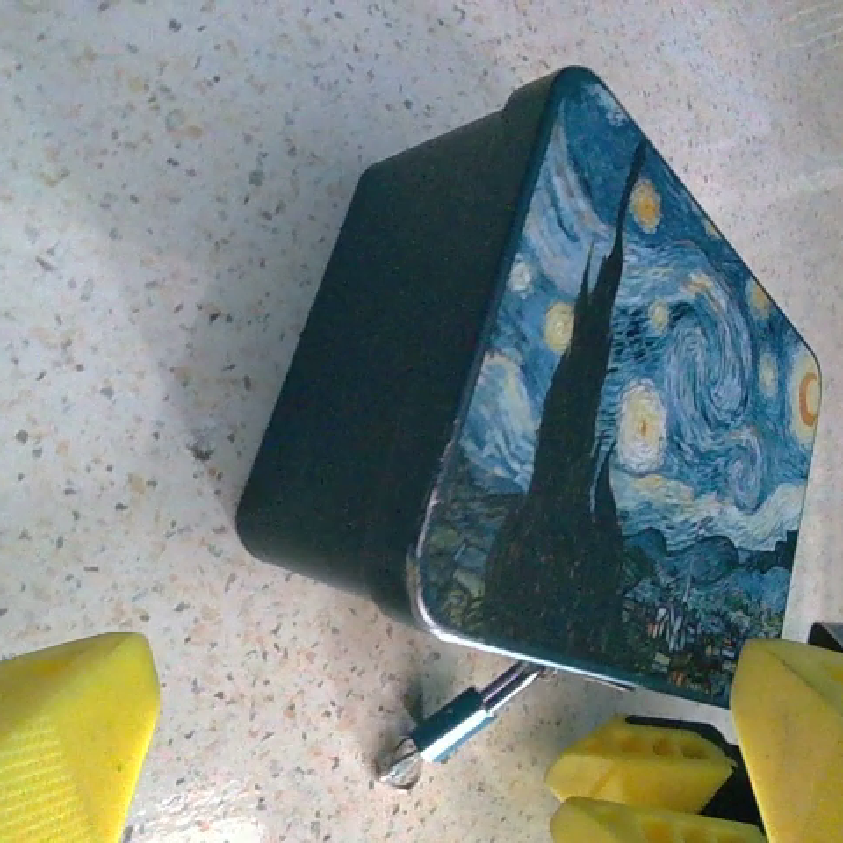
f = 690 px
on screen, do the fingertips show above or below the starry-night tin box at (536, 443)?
below
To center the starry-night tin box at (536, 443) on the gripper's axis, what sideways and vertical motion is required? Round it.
2cm to the right / 0cm up
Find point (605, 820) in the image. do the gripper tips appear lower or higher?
higher
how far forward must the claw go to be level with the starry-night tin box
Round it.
about 6cm
